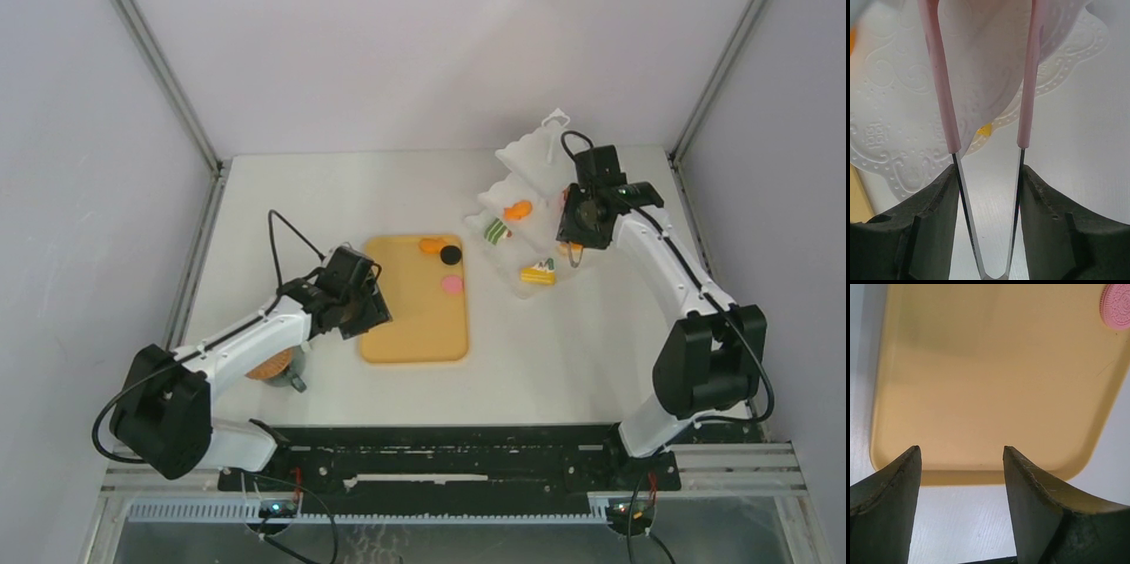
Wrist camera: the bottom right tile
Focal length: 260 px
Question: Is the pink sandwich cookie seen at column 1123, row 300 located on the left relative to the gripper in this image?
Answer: No.

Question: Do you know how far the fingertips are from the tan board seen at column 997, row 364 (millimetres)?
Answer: The tan board seen at column 997, row 364 is 92 mm away.

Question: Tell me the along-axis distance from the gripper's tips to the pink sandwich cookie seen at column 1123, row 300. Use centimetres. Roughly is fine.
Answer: 14 cm more.

